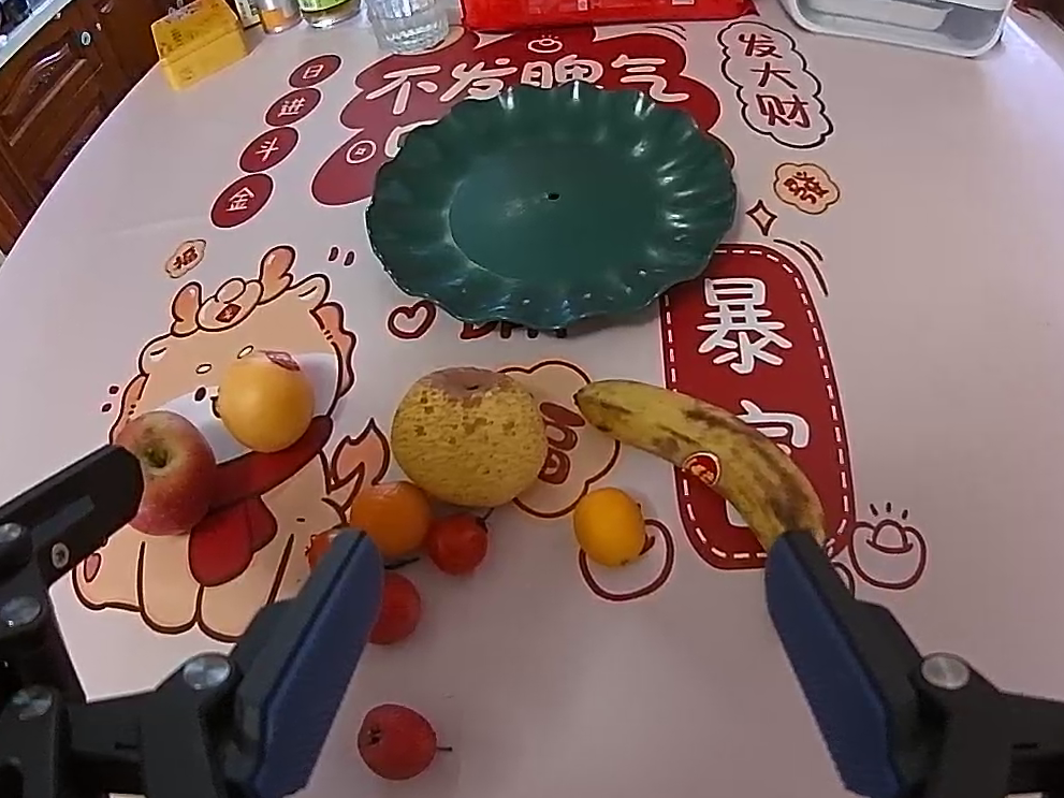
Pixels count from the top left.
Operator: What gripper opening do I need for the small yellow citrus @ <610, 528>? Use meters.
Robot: Roughly 0.031 m.
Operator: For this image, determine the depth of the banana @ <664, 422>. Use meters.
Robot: It's roughly 0.305 m from the lens.
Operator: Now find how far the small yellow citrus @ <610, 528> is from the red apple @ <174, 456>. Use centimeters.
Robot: roughly 22.0 cm
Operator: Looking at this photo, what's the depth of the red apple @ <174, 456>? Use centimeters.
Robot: The camera is 28.7 cm from the red apple @ <174, 456>.
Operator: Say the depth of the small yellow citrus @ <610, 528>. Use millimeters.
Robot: Somewhere near 281 mm.
